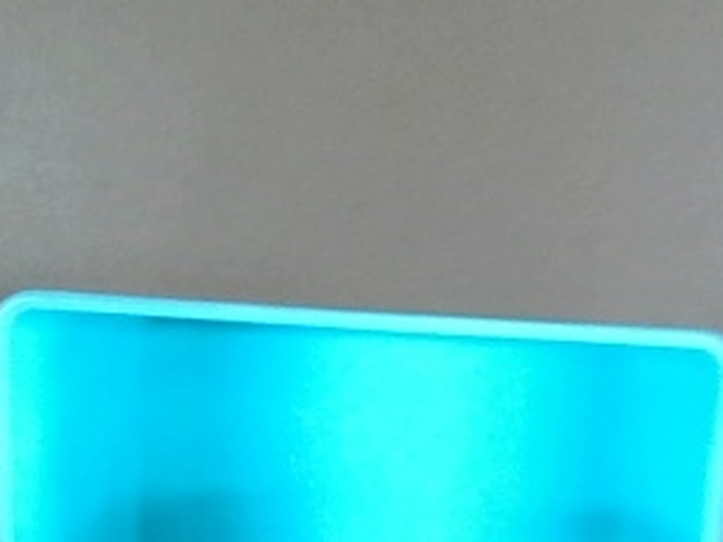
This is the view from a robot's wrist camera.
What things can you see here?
A cyan container and a plain grey-brown surface.

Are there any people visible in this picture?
No, nobody is visible.

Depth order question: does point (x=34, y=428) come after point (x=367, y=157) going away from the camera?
No.

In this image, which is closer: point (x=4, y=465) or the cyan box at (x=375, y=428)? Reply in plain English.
Point (x=4, y=465) is closer.

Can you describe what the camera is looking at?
A bright cyan, open container with rounded corners and a paler rim fills the lower part of the view, cut off by the bottom edge. It sits against a plain grey-brown surface. The picture is somewhat blurry, and no other distinct objects stand out.

